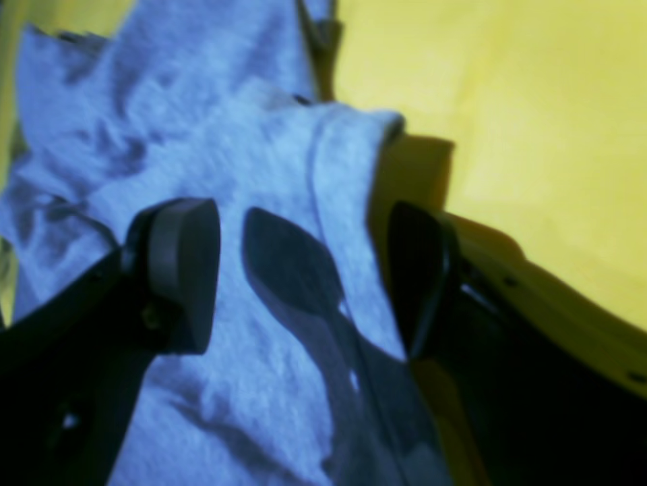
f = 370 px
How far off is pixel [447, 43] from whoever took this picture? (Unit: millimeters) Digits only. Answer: 118
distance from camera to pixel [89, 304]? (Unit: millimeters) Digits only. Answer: 65
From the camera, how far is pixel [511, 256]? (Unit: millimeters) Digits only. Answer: 102
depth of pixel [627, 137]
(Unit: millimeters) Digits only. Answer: 89
